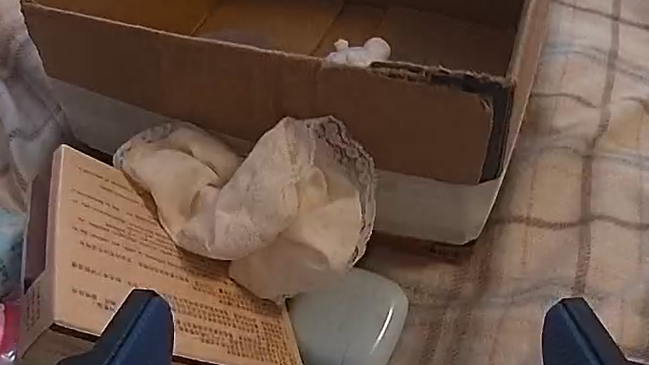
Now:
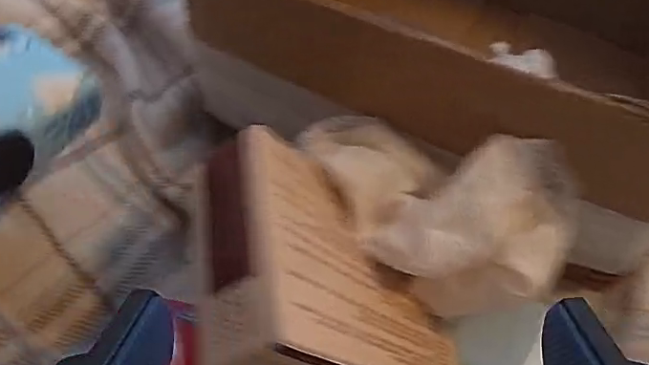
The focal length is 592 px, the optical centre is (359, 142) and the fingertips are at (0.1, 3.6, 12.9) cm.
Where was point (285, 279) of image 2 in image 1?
[72, 273]
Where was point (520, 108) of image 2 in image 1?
[325, 94]
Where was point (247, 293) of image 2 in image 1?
[39, 288]
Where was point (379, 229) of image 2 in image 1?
[187, 222]
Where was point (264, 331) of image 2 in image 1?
[46, 316]
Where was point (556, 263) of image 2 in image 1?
[360, 235]
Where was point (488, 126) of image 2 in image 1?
[282, 113]
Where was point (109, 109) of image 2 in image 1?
out of view
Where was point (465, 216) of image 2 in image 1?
[251, 198]
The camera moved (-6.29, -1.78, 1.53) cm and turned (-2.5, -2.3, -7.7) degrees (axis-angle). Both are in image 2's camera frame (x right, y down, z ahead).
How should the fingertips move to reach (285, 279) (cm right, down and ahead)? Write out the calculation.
Match in image 1: (72, 273)
Lens distortion: too large to triangulate
Depth ≈ 14.7 cm
Right of the camera = (x − centre x) × depth / focal length = (285 − 359) × 14.7 / 592 = -1.8 cm
Down from the camera = (y − centre y) × depth / focal length = (279 − 142) × 14.7 / 592 = 3.4 cm
From the fingertips = (right, down, depth) − fingertips = (-1.8, 3.4, 14.7) − (0.1, 3.6, 12.9) = (-1.9, -0.2, 1.8) cm
If I closed now, would that point be between the fingertips? no
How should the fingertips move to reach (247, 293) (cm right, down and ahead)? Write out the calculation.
Match in image 1: (39, 288)
Lens distortion: too large to triangulate
Depth ≈ 14.6 cm
Right of the camera ≈ -2.9 cm
Down from the camera ≈ 3.9 cm
From the fingertips = (right, down, depth) − fingertips = (-2.9, 3.9, 14.6) − (0.1, 3.6, 12.9) = (-3.0, 0.3, 1.7) cm
If I closed now, would that point be between the fingertips? no
